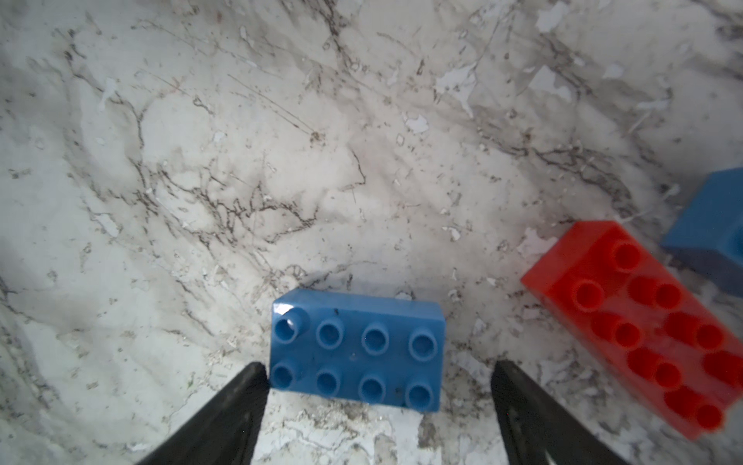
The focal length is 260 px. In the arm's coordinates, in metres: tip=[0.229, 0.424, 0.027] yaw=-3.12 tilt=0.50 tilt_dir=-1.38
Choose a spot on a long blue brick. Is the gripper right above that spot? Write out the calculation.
Long blue brick: at (357, 350)
Going straight down, the gripper lands at: (375, 379)
Error right in the image: about -0.006 m
Error up in the image: about 0.012 m
Image right, in the arm's axes = (cos(yaw), sin(yaw)) = (cos(-3.12), sin(-3.12)) = (-1.000, -0.022)
Image up, in the arm's axes = (-sin(yaw), cos(yaw)) = (0.022, -1.000)
Move = error right * image right + error up * image up = -0.006 * (-1.000, -0.022) + 0.012 * (0.022, -1.000) = (0.006, -0.012) m
New position = tip + move = (0.229, 0.424) + (0.006, -0.012) = (0.235, 0.412) m
Distance to move = sqrt(0.006^2 + (-0.012)^2) = 0.013 m
Lined up (within 0.02 m)? 0.013 < 0.02, so yes
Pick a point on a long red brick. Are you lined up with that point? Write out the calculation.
Long red brick: at (643, 326)
Going straight down, the gripper lands at: (375, 379)
Error right in the image: about 0.089 m
Error up in the image: about 0.021 m
Image right, in the arm's axes = (cos(yaw), sin(yaw)) = (cos(-3.12), sin(-3.12)) = (-1.000, -0.022)
Image up, in the arm's axes = (-sin(yaw), cos(yaw)) = (0.022, -1.000)
Move = error right * image right + error up * image up = 0.089 * (-1.000, -0.022) + 0.021 * (0.022, -1.000) = (-0.089, -0.023) m
New position = tip + move = (0.229, 0.424) + (-0.089, -0.023) = (0.140, 0.401) m
Distance to move = sqrt((-0.089)^2 + (-0.023)^2) = 0.092 m
Lined up (within 0.02 m)? 0.092 >= 0.02, so no
